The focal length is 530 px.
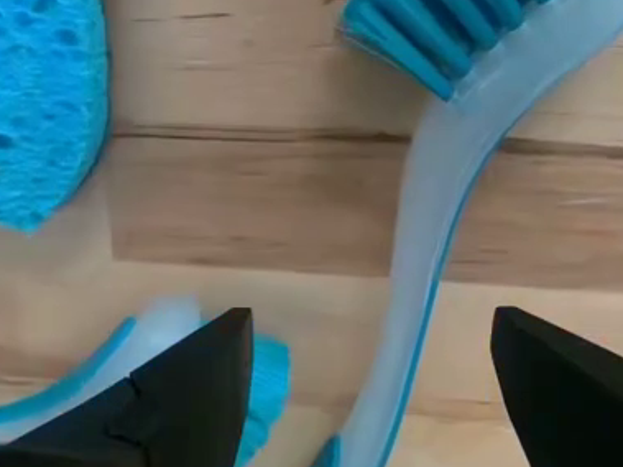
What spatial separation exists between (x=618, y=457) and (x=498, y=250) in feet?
0.29

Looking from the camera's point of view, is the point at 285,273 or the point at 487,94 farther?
the point at 285,273

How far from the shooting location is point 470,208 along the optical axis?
145 millimetres

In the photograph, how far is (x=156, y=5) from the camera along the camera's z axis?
12.4cm

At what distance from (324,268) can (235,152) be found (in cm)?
4.2

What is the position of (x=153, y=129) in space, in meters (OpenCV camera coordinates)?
(-0.040, -0.026, 0.136)

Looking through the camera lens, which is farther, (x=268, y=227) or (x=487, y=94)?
(x=268, y=227)

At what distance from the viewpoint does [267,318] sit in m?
0.16

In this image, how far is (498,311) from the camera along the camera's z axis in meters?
0.10

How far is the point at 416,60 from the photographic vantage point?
10.5cm

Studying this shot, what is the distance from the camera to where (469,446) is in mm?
185

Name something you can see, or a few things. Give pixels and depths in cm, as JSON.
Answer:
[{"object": "blue brush", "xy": [452, 188], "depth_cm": 13.6}]

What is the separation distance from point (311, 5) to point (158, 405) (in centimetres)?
9.5

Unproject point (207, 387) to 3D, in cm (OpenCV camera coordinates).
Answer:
(-1.5, 2.2, 7.7)

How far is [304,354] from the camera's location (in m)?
0.17

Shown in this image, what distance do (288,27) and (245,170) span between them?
3.7 cm

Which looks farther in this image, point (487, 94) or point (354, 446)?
point (354, 446)

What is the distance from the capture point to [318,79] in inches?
5.15
